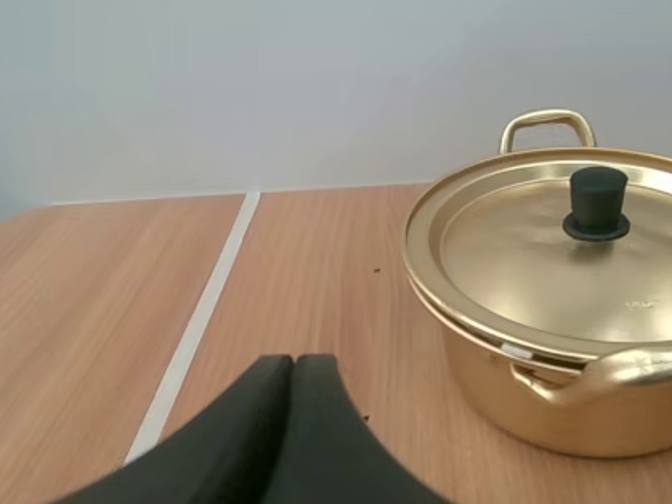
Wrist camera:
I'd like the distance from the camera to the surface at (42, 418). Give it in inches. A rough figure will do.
13 in.
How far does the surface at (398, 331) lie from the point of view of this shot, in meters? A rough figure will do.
0.35 m.
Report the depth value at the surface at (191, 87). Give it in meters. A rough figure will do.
0.47 m.
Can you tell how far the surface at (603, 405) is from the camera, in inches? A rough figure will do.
9 in.
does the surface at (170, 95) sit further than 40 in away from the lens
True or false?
False.
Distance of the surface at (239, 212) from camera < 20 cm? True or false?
False.
